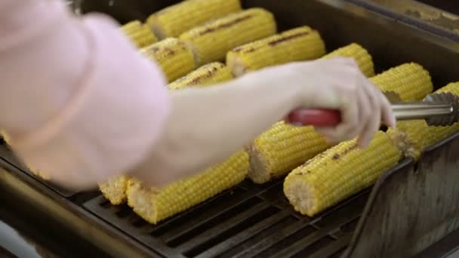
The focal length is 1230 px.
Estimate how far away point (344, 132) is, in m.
1.17
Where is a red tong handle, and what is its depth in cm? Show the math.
Position in the image: (315, 117)
Opposite edges: (287, 117), (340, 118)
Size in pixels = √((340 - 287)² + (118 - 117)²) = 53 px
Real size ≈ 5.0 cm
Distance from the camera = focal length · real size / size in pixels = 1230 · 5.0 / 53 = 116.0 cm
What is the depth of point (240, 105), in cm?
107.4
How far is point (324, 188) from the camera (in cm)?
156.3
